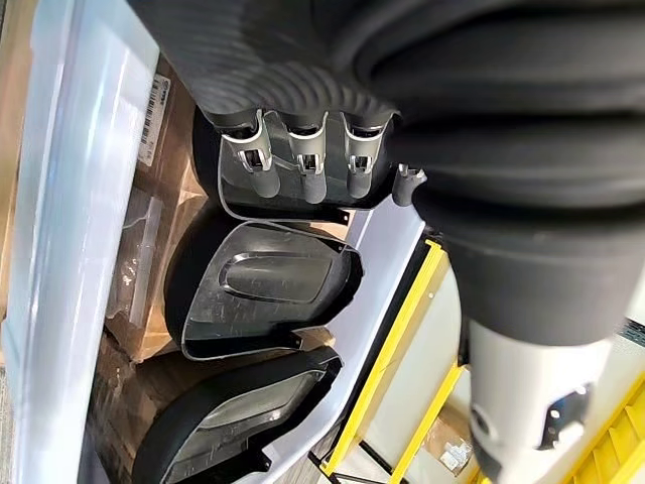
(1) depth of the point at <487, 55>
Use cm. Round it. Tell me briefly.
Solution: The depth is 4 centimetres.
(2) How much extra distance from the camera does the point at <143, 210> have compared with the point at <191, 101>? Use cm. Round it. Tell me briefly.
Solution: 4 centimetres, approximately.
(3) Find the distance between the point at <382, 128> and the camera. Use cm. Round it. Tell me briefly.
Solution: Around 14 centimetres.
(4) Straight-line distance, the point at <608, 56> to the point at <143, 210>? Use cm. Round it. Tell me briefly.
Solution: That's roughly 31 centimetres.
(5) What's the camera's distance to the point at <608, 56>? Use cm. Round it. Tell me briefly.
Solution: Around 4 centimetres.
